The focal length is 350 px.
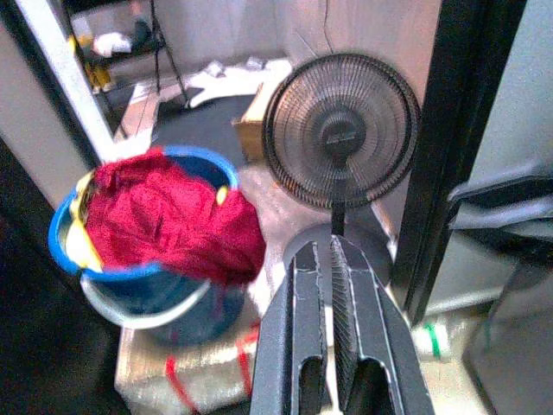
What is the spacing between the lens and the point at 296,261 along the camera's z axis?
93 mm

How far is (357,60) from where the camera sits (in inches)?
27.39

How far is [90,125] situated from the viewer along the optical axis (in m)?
1.374

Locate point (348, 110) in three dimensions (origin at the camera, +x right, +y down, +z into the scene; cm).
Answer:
(14.2, -20.5, 73.3)

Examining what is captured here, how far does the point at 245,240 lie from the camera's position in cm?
51.1

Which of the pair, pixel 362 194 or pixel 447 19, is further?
pixel 362 194

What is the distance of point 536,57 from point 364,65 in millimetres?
303

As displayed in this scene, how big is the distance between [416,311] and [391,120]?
47.6 cm

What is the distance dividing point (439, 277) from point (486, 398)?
30.7 cm

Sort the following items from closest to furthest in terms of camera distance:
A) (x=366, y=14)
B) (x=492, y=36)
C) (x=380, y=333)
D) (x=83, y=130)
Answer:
(x=380, y=333) < (x=492, y=36) < (x=366, y=14) < (x=83, y=130)

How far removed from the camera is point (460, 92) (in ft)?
1.834

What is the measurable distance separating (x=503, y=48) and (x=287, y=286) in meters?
0.538

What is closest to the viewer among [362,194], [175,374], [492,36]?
[492,36]

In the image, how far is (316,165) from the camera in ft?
2.587

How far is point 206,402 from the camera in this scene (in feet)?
2.414

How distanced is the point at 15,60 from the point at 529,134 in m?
1.346

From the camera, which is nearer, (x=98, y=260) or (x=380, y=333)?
(x=380, y=333)

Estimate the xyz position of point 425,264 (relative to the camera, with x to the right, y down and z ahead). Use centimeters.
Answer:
(32.7, 12.7, 79.6)

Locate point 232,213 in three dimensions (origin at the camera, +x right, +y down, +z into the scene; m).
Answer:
(-0.070, 0.007, 0.523)

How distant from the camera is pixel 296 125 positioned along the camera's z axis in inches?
29.55

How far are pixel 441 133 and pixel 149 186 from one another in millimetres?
537

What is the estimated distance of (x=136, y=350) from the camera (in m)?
0.699

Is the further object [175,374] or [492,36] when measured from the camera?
[175,374]
